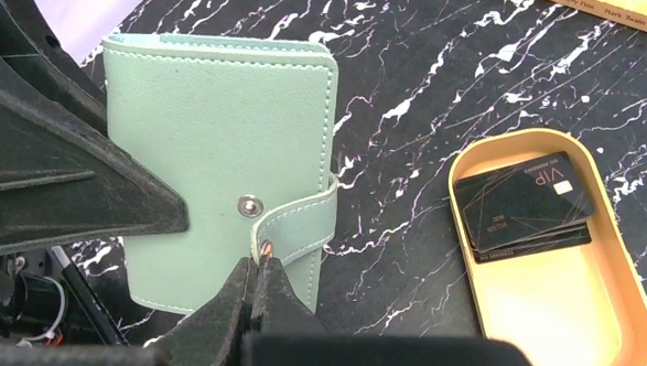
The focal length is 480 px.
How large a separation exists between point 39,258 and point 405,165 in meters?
0.401

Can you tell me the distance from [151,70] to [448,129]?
34.1 centimetres

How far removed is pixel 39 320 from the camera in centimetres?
42.4

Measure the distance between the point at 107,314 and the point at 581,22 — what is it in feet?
1.728

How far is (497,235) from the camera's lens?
0.370 metres

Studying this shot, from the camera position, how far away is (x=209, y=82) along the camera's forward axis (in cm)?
14.9

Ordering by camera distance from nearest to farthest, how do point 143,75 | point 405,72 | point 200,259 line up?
1. point 143,75
2. point 200,259
3. point 405,72

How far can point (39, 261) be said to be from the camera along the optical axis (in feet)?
1.619

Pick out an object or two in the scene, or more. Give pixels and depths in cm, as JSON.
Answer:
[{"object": "golden tin", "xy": [559, 327], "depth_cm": 36.0}, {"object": "card holder", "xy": [217, 129], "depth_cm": 15.5}]

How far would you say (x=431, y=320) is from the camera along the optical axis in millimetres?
386

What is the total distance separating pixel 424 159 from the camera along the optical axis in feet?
1.445

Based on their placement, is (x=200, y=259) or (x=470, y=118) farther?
(x=470, y=118)

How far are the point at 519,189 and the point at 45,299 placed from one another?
43.5 centimetres

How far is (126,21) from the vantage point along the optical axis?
0.619 m

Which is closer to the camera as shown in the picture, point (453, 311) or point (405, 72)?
point (453, 311)

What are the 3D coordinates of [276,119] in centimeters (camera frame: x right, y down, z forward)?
(-1.5, -2.0, 15.2)

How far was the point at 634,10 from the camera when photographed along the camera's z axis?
427 mm

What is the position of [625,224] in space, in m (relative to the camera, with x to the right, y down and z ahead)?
(0.229, 0.032, 0.380)
